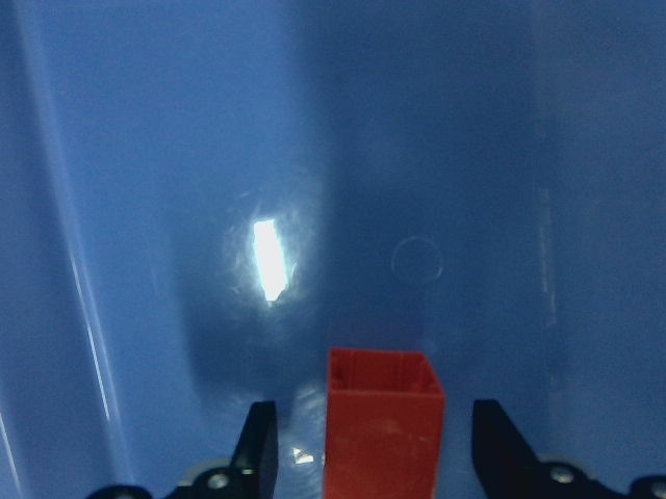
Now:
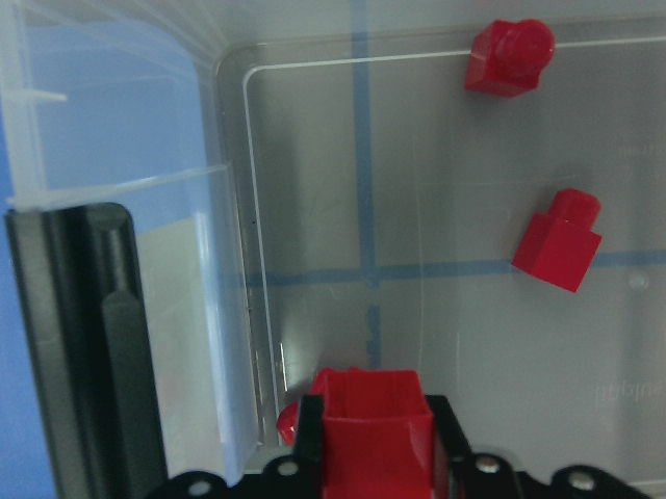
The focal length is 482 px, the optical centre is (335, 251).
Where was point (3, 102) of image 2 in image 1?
out of view
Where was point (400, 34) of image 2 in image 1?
out of view
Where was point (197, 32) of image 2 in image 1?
out of view
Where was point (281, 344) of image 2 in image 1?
out of view
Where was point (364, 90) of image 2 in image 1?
out of view
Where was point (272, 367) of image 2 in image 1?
out of view
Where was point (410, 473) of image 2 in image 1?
moved
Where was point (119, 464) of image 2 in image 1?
moved
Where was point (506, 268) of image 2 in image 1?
out of view
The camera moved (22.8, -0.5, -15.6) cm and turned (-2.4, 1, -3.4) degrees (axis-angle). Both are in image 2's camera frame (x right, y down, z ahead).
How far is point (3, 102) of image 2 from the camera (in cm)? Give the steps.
Match in image 1: out of view, so can't triangulate
Depth ≈ 13.8 cm
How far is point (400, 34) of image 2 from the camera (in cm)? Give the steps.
Match in image 1: out of view, so can't triangulate
Depth ≈ 28.8 cm
